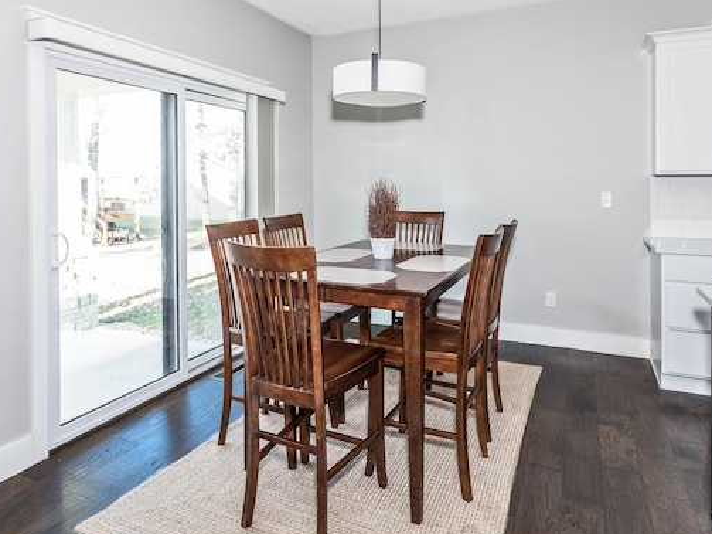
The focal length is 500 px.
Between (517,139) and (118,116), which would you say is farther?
(517,139)

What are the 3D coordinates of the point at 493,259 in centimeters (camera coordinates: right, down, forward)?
(58, -3, 206)

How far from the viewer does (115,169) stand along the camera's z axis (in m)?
2.98

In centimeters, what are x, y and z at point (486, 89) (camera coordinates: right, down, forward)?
(106, -144, 397)

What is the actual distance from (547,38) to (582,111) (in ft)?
2.05

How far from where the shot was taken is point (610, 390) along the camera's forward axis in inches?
121

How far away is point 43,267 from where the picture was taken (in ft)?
8.20

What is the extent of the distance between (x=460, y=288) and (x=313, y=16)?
2.55 metres

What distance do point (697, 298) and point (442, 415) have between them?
1.70 m

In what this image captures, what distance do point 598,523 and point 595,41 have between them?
3.26 m

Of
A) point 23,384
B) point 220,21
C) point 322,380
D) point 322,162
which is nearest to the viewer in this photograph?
point 322,380

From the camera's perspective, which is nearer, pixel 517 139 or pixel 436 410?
pixel 436 410

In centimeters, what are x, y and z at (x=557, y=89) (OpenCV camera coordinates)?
(155, -136, 372)

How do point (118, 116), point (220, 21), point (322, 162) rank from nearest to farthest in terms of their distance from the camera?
point (118, 116)
point (220, 21)
point (322, 162)

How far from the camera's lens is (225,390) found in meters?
2.53

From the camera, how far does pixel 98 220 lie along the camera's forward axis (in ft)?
9.52

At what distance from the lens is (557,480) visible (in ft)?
7.06

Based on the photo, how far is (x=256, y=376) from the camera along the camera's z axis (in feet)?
6.27

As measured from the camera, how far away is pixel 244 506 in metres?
1.92

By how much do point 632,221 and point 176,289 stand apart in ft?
10.7

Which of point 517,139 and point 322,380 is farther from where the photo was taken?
point 517,139

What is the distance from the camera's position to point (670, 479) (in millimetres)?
2105

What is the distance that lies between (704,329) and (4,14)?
395 centimetres
